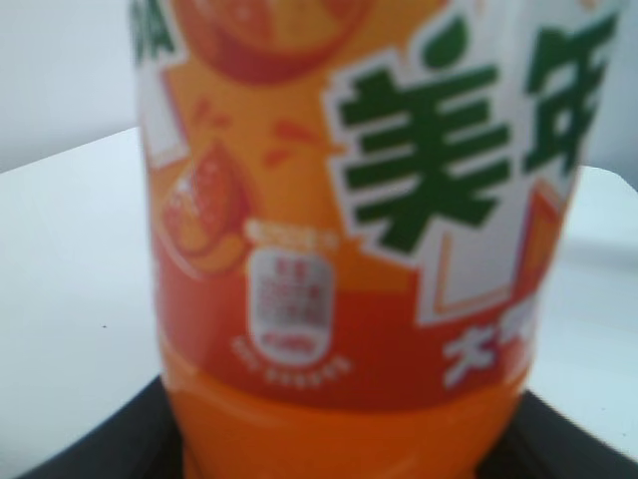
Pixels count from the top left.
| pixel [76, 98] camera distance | 58.1 centimetres |
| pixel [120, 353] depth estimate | 21.0 centimetres |
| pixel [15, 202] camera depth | 33.9 centimetres |
